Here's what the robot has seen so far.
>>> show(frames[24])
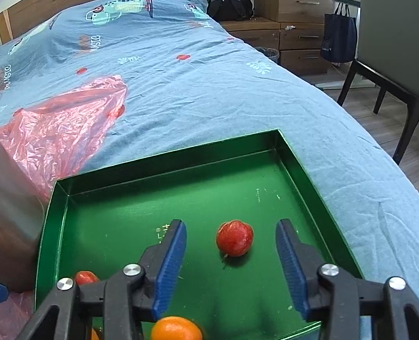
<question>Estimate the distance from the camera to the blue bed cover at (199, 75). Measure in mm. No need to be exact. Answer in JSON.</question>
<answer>{"estimate_mm": 501}</answer>
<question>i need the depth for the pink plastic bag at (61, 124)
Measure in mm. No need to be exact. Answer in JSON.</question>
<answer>{"estimate_mm": 401}</answer>
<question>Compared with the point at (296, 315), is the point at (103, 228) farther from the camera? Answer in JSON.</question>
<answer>{"estimate": true}</answer>
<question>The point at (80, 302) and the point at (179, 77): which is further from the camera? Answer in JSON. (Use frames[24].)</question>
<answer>{"estimate": "point at (179, 77)"}</answer>
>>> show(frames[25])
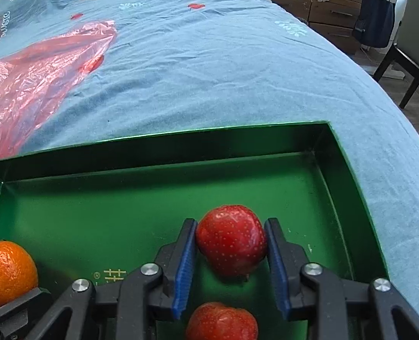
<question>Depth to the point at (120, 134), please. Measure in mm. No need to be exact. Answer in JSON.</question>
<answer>{"estimate_mm": 191}</answer>
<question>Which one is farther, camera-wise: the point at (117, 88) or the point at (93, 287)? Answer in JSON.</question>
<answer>{"estimate": "point at (117, 88)"}</answer>
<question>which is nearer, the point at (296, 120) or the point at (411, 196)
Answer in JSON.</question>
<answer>{"estimate": "point at (411, 196)"}</answer>
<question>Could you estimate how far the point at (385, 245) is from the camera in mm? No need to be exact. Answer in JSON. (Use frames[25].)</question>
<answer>{"estimate_mm": 118}</answer>
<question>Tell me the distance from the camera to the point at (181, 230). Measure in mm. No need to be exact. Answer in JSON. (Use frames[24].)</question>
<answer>{"estimate_mm": 115}</answer>
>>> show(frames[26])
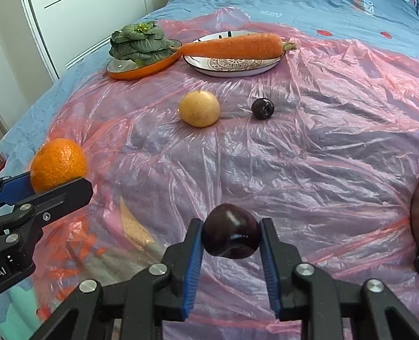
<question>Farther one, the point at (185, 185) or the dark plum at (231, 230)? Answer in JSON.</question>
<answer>{"estimate": "point at (185, 185)"}</answer>
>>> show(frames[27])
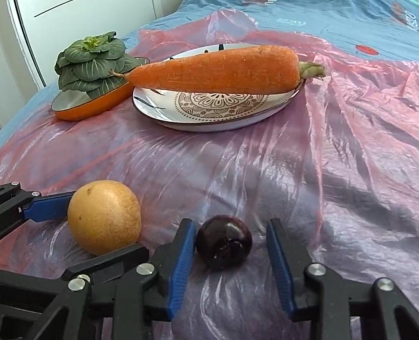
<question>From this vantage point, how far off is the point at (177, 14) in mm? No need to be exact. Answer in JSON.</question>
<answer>{"estimate_mm": 718}</answer>
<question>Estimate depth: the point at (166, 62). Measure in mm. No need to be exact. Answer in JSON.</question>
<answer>{"estimate_mm": 226}</answer>
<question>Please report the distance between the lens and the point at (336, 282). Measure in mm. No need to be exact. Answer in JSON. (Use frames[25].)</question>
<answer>{"estimate_mm": 66}</answer>
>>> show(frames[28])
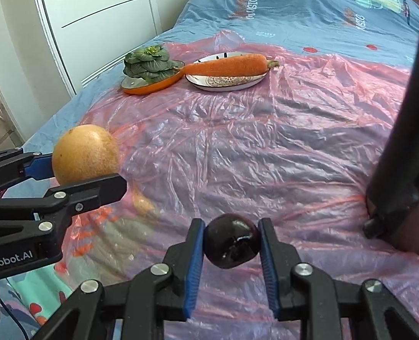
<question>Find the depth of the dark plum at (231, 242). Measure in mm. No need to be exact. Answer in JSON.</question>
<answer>{"estimate_mm": 105}</answer>
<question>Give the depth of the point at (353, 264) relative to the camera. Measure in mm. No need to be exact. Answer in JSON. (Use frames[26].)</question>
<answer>{"estimate_mm": 157}</answer>
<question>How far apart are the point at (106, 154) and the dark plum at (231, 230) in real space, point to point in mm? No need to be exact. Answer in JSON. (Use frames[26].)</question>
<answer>{"estimate_mm": 228}</answer>
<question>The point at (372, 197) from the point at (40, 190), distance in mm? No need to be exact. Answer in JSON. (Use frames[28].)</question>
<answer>{"estimate_mm": 483}</answer>
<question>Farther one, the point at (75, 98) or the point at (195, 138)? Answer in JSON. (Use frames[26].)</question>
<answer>{"estimate": "point at (75, 98)"}</answer>
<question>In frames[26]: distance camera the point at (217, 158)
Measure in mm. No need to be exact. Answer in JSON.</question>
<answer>{"estimate_mm": 252}</answer>
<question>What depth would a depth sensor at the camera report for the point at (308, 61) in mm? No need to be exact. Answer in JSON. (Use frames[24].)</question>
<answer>{"estimate_mm": 1505}</answer>
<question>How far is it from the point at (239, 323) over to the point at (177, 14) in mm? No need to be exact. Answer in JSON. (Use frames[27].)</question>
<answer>{"estimate_mm": 901}</answer>
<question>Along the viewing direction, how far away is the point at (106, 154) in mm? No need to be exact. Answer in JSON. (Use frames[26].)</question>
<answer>{"estimate_mm": 279}</answer>
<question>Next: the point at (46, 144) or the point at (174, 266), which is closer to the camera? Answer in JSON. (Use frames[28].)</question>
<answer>{"estimate": "point at (174, 266)"}</answer>
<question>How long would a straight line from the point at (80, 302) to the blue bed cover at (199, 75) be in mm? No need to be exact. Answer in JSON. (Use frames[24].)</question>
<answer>{"estimate_mm": 507}</answer>
